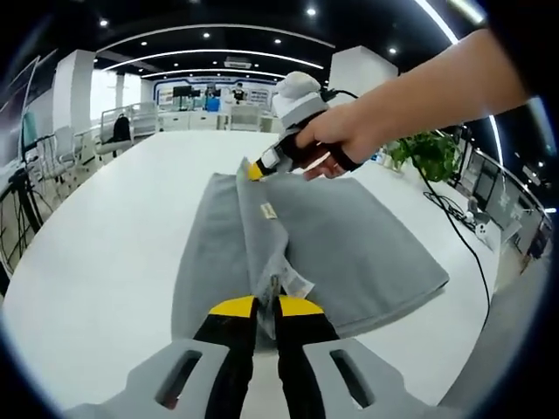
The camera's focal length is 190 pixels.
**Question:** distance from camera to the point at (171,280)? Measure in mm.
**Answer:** Around 154 millimetres.

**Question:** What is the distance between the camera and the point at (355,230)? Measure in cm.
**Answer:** Around 27.8 centimetres.

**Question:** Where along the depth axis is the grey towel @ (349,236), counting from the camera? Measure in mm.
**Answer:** Around 262 millimetres.

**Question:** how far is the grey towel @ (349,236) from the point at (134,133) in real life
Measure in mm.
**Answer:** Around 2855 millimetres.

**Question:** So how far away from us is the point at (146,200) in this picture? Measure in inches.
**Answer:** Around 10.3 inches.

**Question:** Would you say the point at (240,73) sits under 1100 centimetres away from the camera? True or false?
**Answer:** True.

